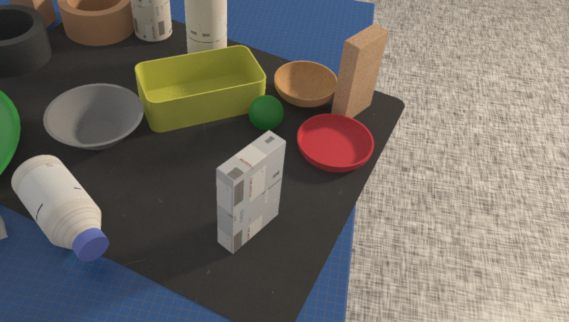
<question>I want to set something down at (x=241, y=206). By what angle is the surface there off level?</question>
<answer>Around 90°.</answer>
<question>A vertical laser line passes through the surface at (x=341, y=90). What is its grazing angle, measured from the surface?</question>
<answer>Around 0°.</answer>
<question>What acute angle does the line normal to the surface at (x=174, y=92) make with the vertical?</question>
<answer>Around 0°.</answer>
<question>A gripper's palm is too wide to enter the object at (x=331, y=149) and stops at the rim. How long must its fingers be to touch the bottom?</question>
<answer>Around 1.2 cm.</answer>
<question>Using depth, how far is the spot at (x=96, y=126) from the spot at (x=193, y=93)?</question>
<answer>Around 13.1 cm.</answer>
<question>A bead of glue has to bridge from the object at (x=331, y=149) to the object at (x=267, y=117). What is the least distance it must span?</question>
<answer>Around 2.4 cm.</answer>
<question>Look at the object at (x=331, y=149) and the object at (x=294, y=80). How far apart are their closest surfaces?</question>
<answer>Around 1.5 cm.</answer>
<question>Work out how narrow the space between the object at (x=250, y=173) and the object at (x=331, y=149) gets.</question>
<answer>Around 7.9 cm.</answer>
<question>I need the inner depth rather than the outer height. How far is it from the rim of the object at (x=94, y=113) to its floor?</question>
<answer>Around 3.2 cm.</answer>
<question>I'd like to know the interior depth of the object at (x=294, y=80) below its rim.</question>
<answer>Around 2.6 cm.</answer>
